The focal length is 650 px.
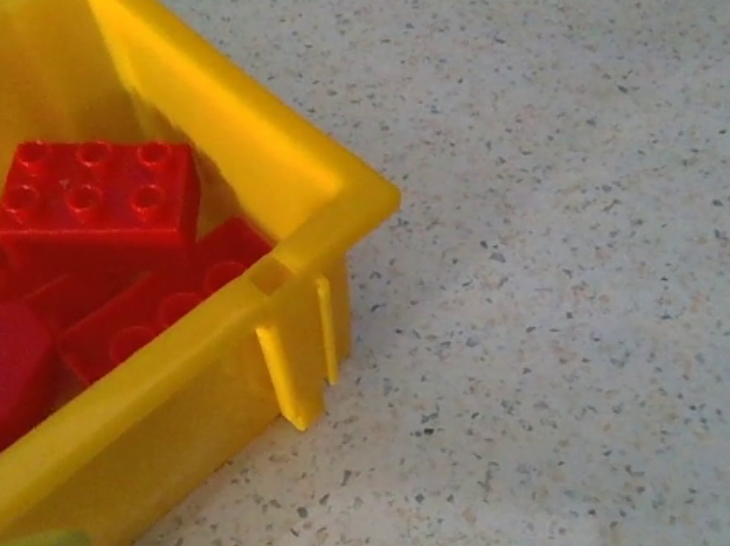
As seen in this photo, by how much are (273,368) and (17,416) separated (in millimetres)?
65

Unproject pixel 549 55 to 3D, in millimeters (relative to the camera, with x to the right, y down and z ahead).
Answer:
(81, -95, 285)

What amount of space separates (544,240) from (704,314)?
60mm

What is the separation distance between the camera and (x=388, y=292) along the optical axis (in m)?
0.218

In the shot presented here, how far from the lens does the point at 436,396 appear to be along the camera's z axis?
0.197 metres

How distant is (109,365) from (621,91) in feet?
0.741

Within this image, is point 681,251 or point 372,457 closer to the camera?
point 372,457

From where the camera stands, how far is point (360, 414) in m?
0.194

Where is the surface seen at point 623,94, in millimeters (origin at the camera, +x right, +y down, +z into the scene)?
(109, -75, 272)

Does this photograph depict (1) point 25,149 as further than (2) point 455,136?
No

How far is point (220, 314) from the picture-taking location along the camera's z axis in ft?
0.411

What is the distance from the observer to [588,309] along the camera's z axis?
0.214 m

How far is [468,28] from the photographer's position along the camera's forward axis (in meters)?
0.295

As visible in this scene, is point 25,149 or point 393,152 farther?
point 393,152

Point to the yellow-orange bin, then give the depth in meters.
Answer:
[207, 400], 0.144 meters

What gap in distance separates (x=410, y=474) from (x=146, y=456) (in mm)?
76

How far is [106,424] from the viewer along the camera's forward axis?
0.113 metres

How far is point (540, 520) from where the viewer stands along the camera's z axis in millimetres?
175
